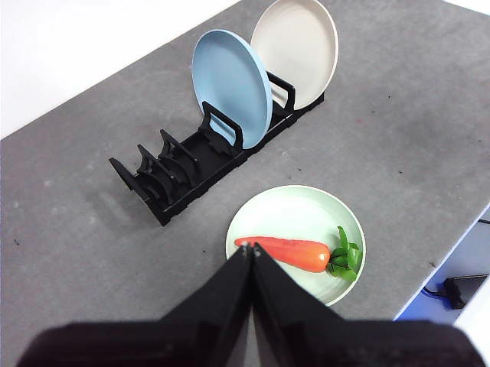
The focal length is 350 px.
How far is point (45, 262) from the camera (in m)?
0.563
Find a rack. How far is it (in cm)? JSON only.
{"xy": [169, 180], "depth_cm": 59.1}
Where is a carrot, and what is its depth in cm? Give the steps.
Position in the image: (303, 254)
Edges: (240, 238), (328, 260)
Size in pixels = sqrt((328 - 240)^2 + (260 - 238)^2) = 91 px
Actual size: about 13.4 cm
Depth = focal length * actual size / size in pixels = 350 * 13.4 / 91 = 51.5 cm
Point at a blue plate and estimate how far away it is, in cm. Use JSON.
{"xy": [230, 80], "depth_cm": 60.6}
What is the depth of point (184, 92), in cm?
77.6
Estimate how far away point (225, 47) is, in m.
0.575
